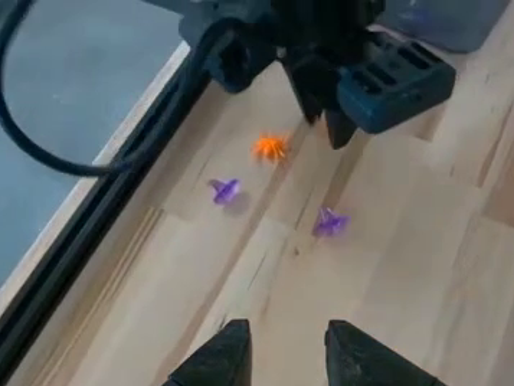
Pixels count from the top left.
(1) What's the spacing between the jaw tips and the small orange plastic spider @ (271, 146)?
[A] 27.1 cm [B] 206.0 cm [C] 53.2 cm [D] 104.7 cm
Solution: A
